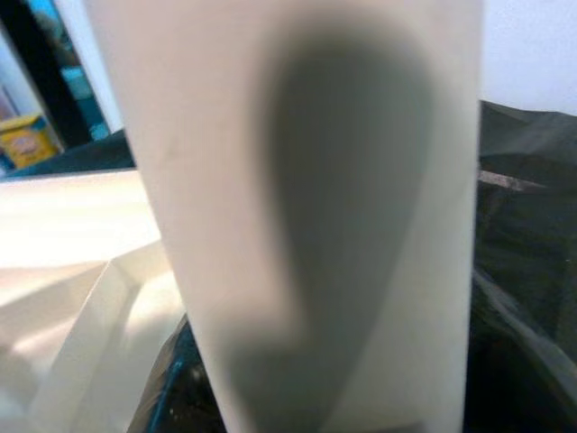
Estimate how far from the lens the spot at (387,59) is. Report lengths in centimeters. Maybe 4.2 cm.
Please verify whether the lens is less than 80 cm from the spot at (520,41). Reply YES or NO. YES
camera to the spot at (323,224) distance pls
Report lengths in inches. It's about 1.9 in away.
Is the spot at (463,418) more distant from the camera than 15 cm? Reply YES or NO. NO
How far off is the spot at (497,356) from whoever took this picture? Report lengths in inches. I'd estimate 2.4 in.
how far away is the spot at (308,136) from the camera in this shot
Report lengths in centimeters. I'd say 4.4 cm.
